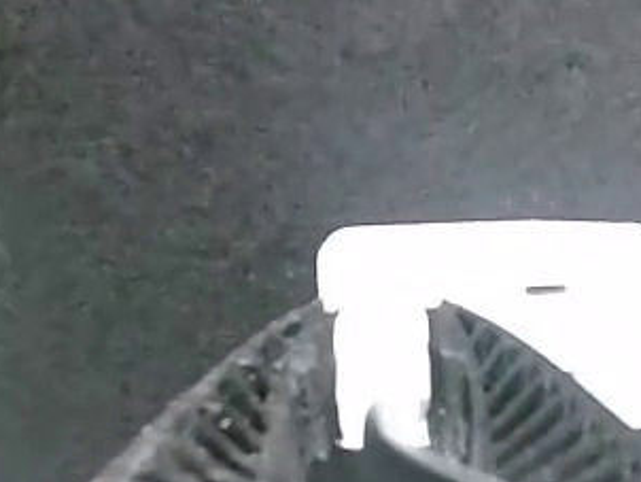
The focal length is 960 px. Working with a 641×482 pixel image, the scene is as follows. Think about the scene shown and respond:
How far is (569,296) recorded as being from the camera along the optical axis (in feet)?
0.42

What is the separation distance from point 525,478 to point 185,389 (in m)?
0.06

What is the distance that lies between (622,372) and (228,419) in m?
0.05

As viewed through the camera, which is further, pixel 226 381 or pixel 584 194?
pixel 584 194

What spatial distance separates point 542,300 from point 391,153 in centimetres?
3.2

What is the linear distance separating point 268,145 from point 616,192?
0.171ft

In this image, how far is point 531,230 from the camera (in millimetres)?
132

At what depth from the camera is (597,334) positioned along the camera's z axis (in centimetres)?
12.6

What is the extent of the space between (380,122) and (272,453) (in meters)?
0.06

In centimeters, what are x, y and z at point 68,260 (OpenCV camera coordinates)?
(-3.6, 0.3, 14.6)

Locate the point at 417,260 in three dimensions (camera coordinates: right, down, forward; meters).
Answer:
(0.013, 0.003, 0.132)

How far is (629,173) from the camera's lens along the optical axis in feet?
0.46

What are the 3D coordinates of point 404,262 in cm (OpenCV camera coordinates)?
(1.1, 0.3, 13.3)

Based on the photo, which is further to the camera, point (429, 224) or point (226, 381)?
point (429, 224)

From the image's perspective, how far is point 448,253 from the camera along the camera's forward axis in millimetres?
131

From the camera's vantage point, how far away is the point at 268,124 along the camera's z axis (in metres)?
0.14

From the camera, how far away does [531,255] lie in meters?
0.13

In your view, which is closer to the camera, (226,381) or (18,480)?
(226,381)

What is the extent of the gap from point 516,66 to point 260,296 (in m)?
0.05

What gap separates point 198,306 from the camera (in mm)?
145

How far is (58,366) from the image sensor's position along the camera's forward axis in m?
0.15
